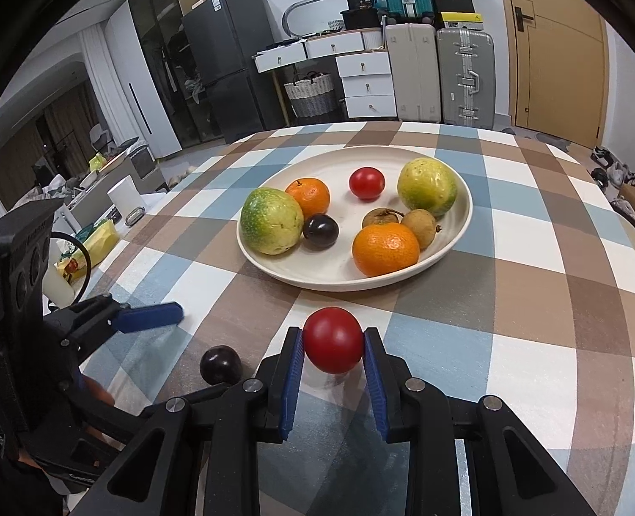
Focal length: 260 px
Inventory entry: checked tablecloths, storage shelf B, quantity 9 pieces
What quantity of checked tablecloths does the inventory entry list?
9 pieces
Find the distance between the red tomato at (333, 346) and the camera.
0.103 meters
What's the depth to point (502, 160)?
0.251 meters
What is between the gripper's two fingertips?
A round red tomato
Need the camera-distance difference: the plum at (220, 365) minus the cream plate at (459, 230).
-0.026 meters
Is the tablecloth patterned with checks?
Yes, the tablecloth has a checked pattern.
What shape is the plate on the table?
Round
